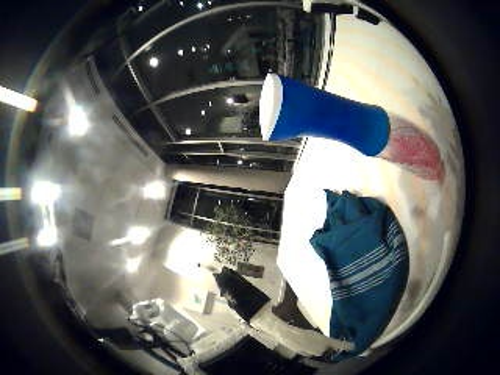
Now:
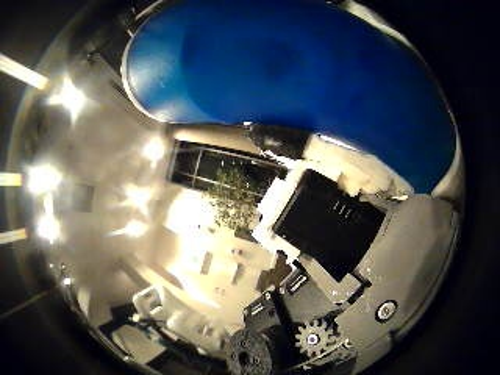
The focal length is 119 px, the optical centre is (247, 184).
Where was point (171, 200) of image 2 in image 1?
[170, 240]
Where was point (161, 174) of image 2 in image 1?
[161, 212]
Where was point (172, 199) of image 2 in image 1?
[172, 239]
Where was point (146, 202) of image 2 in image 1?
[146, 238]
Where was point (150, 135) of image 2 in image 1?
[150, 173]
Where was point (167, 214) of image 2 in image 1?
[167, 254]
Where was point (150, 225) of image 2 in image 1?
[150, 262]
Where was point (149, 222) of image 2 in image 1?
[147, 260]
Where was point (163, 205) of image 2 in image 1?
[162, 245]
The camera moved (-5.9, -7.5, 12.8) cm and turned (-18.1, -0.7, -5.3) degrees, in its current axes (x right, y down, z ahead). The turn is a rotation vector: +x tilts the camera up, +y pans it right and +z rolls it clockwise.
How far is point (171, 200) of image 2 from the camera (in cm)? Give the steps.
In image 1: (170, 240)
Lens distortion: too large to triangulate
Estimated depth ≈ 360.3 cm
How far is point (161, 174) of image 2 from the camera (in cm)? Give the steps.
In image 1: (161, 212)
Lens distortion: too large to triangulate
Estimated depth ≈ 354.8 cm
